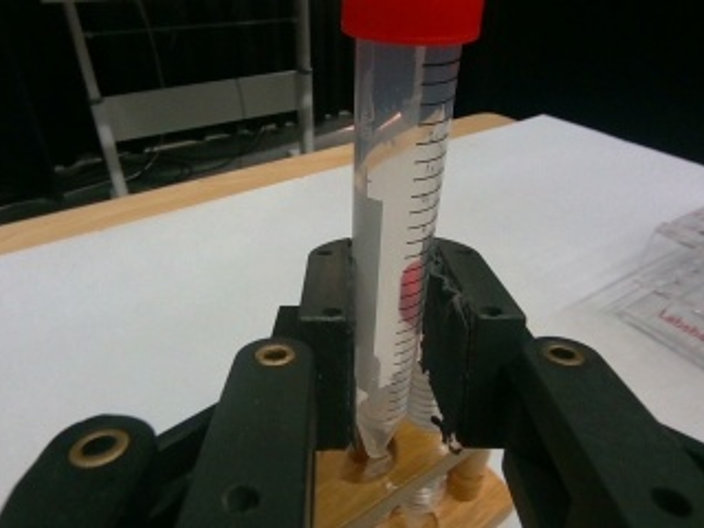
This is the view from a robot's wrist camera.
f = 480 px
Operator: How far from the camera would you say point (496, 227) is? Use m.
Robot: 0.426 meters
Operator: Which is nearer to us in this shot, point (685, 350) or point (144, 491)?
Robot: Point (144, 491)
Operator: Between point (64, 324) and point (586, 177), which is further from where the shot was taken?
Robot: Point (586, 177)
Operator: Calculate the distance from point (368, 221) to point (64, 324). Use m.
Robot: 0.304 meters
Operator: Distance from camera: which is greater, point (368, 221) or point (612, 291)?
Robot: Point (612, 291)
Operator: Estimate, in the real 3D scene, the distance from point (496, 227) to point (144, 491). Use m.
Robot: 0.405 meters
